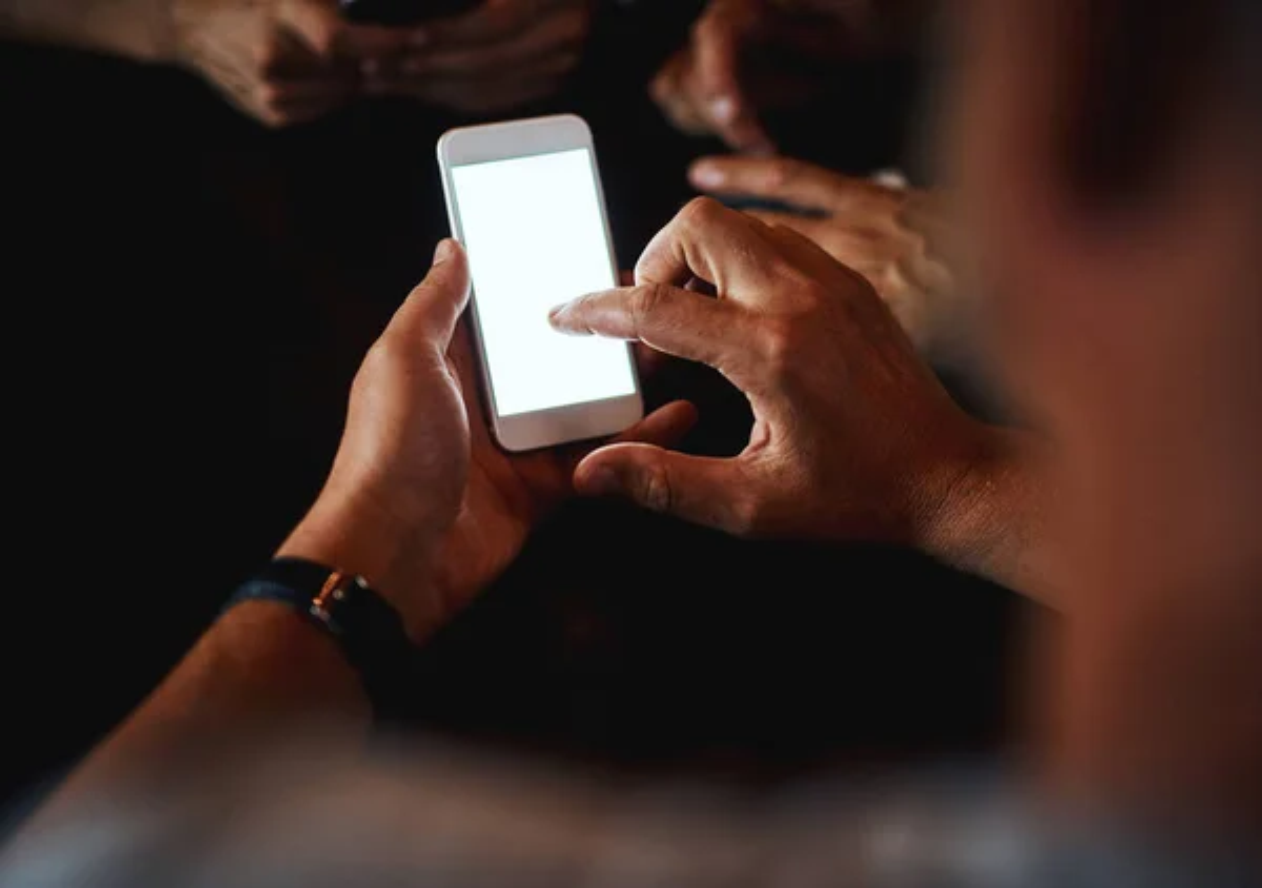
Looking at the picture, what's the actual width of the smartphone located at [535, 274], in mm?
Roughly 62 mm.

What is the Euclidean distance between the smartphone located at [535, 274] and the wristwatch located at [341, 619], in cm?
It's about 19.6 cm.

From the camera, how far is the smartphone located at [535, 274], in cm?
Roughly 80.1 cm.

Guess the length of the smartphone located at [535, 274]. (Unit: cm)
Roughly 14.2 cm.

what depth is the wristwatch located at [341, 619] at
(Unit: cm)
The depth is 67.9 cm.

